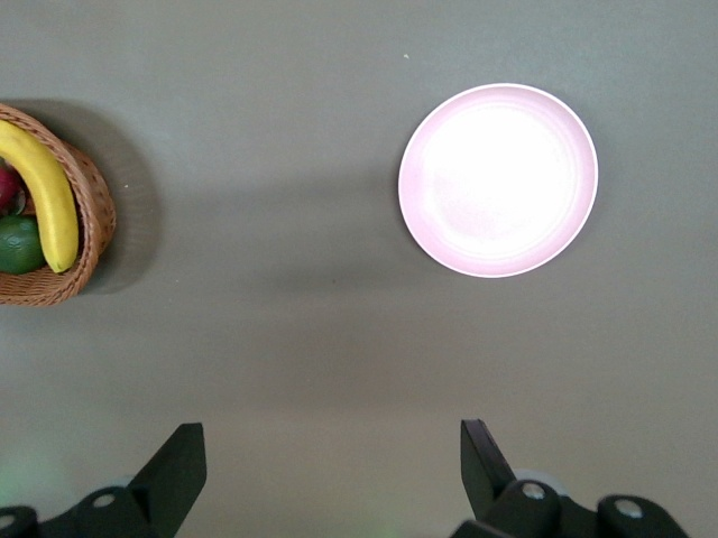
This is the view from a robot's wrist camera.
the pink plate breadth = 8in
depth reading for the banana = 19in
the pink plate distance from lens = 18in
